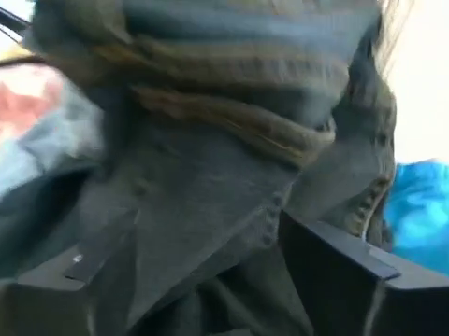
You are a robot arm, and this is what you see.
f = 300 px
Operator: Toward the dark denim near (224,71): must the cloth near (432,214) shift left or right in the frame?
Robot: left
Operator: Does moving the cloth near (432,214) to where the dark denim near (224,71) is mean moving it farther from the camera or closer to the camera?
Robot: closer
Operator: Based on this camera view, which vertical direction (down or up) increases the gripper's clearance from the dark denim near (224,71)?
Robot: down
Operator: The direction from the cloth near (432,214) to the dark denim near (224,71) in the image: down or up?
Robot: up
